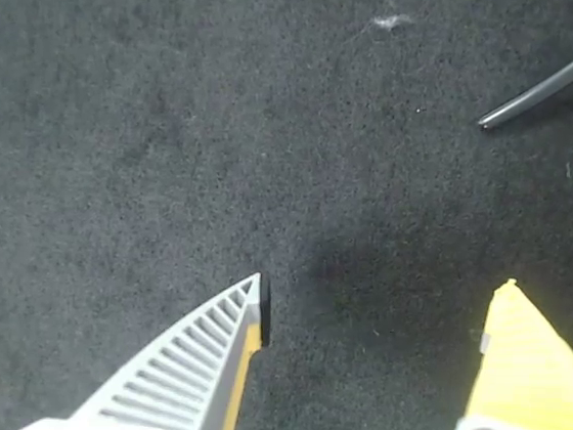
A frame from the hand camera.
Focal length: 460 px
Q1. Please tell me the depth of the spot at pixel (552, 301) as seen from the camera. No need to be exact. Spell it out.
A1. fourteen centimetres

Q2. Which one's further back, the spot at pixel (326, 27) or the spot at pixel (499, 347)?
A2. the spot at pixel (326, 27)

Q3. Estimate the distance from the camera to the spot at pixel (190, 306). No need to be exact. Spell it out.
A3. fifteen centimetres

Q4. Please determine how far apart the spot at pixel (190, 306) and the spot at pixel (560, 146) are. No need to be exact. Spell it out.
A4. twelve centimetres

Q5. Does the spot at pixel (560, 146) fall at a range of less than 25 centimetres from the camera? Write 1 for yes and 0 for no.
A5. 1

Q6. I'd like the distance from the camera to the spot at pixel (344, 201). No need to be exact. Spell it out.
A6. fourteen centimetres

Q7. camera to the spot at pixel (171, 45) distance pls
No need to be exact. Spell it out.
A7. fourteen centimetres

